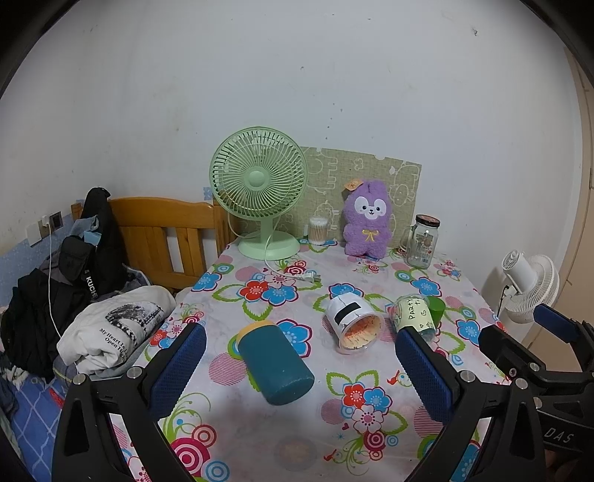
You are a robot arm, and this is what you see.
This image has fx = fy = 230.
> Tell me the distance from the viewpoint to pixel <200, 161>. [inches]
Around 25.4in.
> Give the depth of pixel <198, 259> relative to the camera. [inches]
Roughly 30.5in.
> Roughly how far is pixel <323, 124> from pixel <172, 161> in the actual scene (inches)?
I get 20.3in.
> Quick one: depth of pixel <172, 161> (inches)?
25.5in, roughly.
